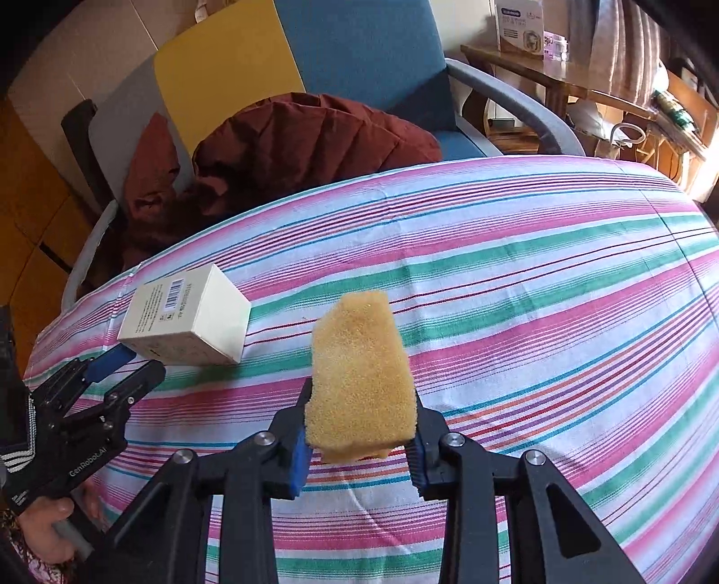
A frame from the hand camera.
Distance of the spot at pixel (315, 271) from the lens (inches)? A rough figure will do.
Around 8 inches
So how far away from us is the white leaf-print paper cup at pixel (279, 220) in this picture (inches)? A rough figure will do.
Not in this picture
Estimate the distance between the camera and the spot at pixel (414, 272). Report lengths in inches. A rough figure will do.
Around 7 inches
